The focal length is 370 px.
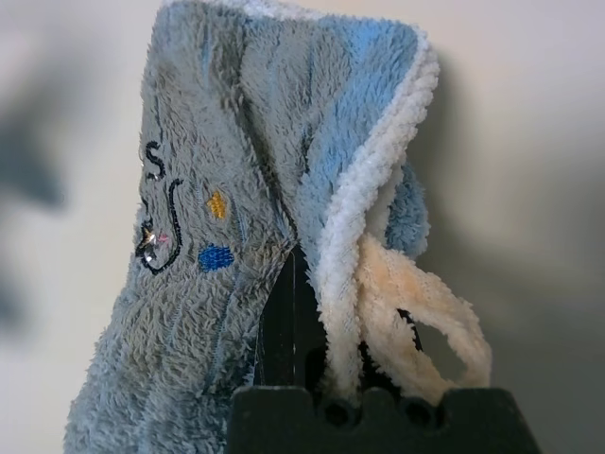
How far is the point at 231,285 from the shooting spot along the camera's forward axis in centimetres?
12.0

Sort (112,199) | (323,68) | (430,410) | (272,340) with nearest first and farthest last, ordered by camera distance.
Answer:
1. (430,410)
2. (272,340)
3. (323,68)
4. (112,199)

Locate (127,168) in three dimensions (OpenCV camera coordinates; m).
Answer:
(-0.078, -0.027, 0.170)

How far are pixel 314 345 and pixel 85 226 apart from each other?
0.140 m

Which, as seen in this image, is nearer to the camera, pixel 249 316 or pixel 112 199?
pixel 249 316

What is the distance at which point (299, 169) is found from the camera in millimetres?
119

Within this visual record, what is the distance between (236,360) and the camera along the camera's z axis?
0.379ft

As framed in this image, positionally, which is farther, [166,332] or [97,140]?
[97,140]

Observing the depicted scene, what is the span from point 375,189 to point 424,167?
3.6cm

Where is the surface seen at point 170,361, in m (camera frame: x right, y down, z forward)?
(-0.041, 0.044, 0.121)

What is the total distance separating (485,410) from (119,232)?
0.504 ft

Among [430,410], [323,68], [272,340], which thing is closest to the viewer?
[430,410]

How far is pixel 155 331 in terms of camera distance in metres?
0.123

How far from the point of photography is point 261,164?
125 mm

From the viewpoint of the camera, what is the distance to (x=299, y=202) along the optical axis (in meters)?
0.115

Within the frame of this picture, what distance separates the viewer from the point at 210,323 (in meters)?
0.120

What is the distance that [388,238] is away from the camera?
4.42 inches

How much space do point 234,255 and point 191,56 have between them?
0.072m

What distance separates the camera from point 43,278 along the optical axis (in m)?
0.178

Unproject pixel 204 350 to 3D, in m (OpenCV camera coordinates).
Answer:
(-0.030, 0.040, 0.119)

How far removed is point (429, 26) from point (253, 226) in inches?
3.69

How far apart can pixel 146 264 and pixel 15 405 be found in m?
0.108

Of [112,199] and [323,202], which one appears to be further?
[112,199]
